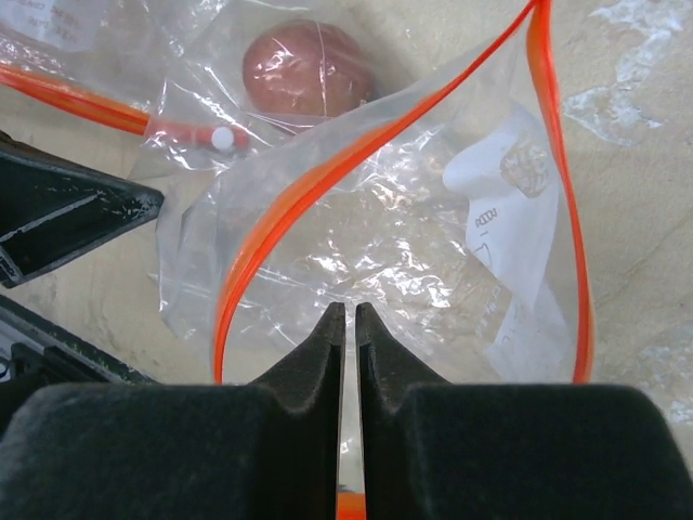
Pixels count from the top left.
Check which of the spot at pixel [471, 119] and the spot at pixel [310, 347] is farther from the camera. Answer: spot at pixel [471, 119]
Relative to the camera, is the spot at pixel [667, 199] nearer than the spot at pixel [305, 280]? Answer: yes
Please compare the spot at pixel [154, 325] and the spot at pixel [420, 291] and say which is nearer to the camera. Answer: spot at pixel [420, 291]
